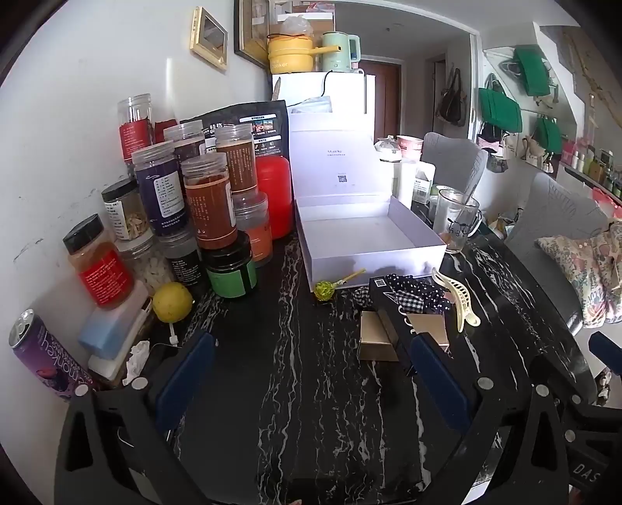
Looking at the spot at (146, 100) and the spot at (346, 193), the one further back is the spot at (346, 193).
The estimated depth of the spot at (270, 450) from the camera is 6.6 inches.
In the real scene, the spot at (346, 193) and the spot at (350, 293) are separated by 9.9 inches, point to point.
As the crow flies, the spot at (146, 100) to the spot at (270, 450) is 18.7 inches.
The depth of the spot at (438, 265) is 14.1 inches.
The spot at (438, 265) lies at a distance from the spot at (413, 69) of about 149.2 inches.
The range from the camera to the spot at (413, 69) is 95.4 inches.
